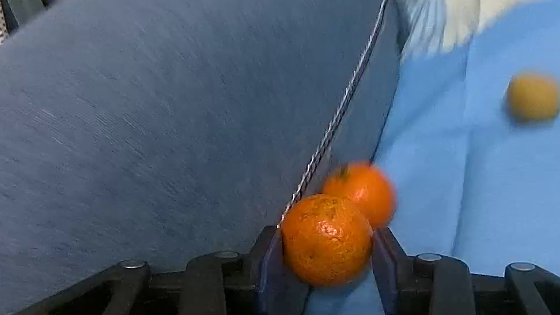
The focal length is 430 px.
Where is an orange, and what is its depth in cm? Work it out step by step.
Pixel: (324, 231)
Endpoints: (326, 195), (326, 285)
Size in the image = 285 - 195 = 90 px
Actual size ≈ 3.2 cm
Distance = focal length * actual size / size in the image = 430 * 3.2 / 90 = 15.3 cm
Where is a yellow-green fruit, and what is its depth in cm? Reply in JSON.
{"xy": [535, 95], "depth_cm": 20.3}
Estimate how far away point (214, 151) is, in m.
0.165
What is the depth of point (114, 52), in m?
0.149
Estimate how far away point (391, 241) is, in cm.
12.9
